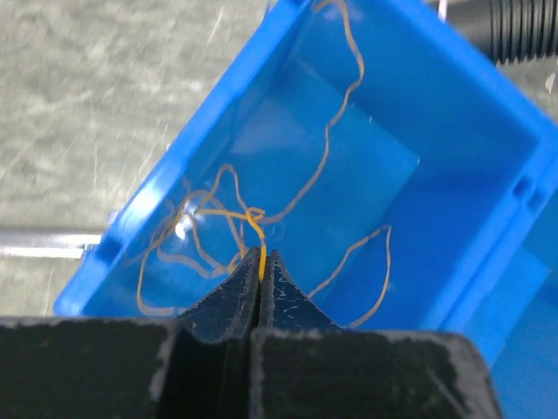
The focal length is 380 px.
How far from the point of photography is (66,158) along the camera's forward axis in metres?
0.26

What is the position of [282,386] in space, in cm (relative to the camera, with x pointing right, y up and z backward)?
(0.0, -1.4, -3.1)

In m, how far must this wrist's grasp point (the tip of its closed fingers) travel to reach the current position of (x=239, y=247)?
0.13

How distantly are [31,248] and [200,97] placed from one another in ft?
0.52

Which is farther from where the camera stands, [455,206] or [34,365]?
[455,206]

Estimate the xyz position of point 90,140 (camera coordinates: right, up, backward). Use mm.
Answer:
(-133, 48, -265)

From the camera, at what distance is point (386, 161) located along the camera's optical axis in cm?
28.6

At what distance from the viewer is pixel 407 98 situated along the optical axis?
8.97 inches

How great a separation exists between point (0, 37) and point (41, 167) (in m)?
0.09

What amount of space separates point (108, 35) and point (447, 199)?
0.25m

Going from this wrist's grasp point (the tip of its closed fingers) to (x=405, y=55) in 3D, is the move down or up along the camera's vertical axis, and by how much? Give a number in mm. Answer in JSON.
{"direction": "up", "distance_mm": 98}

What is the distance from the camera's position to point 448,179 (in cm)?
24.0

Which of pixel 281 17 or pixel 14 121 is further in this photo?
pixel 14 121

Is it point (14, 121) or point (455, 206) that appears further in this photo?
point (14, 121)

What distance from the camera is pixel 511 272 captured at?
308mm

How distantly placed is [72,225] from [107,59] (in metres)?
0.12

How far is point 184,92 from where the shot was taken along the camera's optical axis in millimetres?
272

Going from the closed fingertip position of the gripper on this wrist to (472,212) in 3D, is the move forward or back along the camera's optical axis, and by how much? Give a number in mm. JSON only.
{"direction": "forward", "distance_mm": 47}

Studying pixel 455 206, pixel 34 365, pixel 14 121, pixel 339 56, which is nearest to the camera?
pixel 34 365

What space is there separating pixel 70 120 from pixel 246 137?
0.12 m

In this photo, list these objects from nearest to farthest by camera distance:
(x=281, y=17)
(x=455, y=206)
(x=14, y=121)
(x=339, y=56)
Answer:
(x=281, y=17) → (x=455, y=206) → (x=339, y=56) → (x=14, y=121)

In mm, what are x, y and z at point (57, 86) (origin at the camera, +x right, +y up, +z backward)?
(-154, 85, -261)

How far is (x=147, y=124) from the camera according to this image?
0.885 ft

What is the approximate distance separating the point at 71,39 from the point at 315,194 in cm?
20.3

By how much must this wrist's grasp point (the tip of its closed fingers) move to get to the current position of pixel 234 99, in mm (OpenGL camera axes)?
(-14, 65, -11)

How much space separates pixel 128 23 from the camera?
0.871ft

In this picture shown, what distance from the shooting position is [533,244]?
0.967 feet
